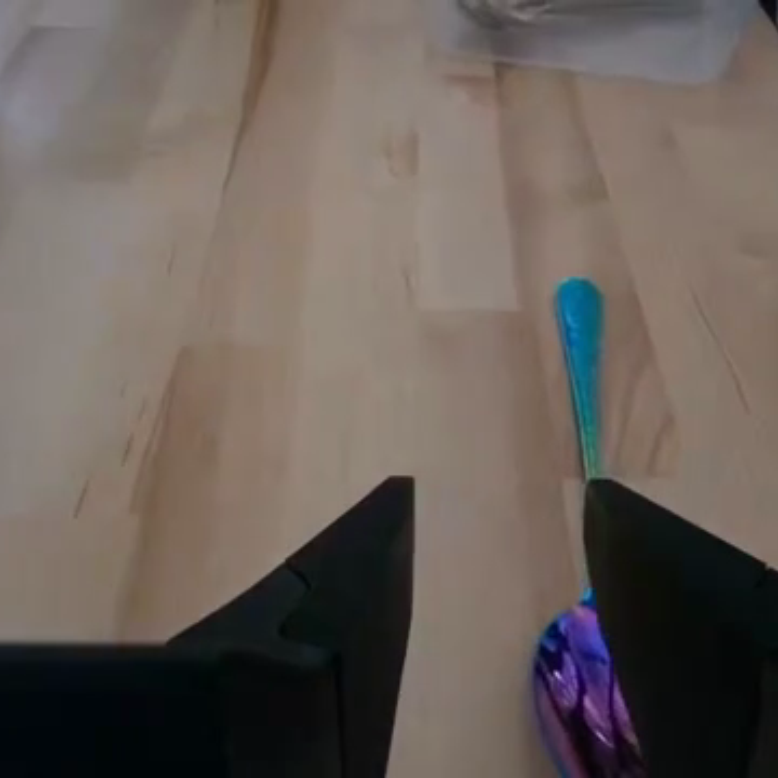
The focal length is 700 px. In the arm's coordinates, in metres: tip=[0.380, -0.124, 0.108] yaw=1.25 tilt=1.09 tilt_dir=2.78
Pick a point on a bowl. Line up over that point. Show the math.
Bowl: pixel (578, 690)
Going straight down, the gripper lands at: (455, 736)
Offset right in the picture ≈ 0.029 m
Offset up in the picture ≈ 0.004 m
Picture right, in the arm's axes = (cos(yaw), sin(yaw)) = (cos(1.25), sin(1.25)) = (0.315, 0.949)
Picture up, in the arm's axes = (-sin(yaw), cos(yaw)) = (-0.949, 0.315)
Move = offset right · picture right + offset up · picture up = 0.029 · (0.315, 0.949) + 0.004 · (-0.949, 0.315) = (0.005, 0.029) m
Goal = tip + move = (0.380, -0.124) + (0.005, 0.029) = (0.385, -0.095) m
Length of the move = √(0.005² + 0.029²) = 0.029 m
Already lined up (within 0.02 m)? 0.029 ≥ 0.02, so no
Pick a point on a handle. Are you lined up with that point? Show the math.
Handle: pixel (578, 357)
Going straight down, the gripper lands at: (455, 736)
Offset right in the picture ≈ 0.048 m
Offset up in the picture ≈ 0.136 m
Picture right, in the arm's axes = (cos(yaw), sin(yaw)) = (cos(1.25), sin(1.25)) = (0.315, 0.949)
Picture up, in the arm's axes = (-sin(yaw), cos(yaw)) = (-0.949, 0.315)
Move = offset right · picture right + offset up · picture up = 0.048 · (0.315, 0.949) + 0.136 · (-0.949, 0.315) = (-0.114, 0.088) m
Goal = tip + move = (0.380, -0.124) + (-0.114, 0.088) = (0.266, -0.036) m
Length of the move = √((-0.114)² + 0.088²) = 0.144 m
Lined up (within 0.02 m)? 0.144 ≥ 0.02, so no
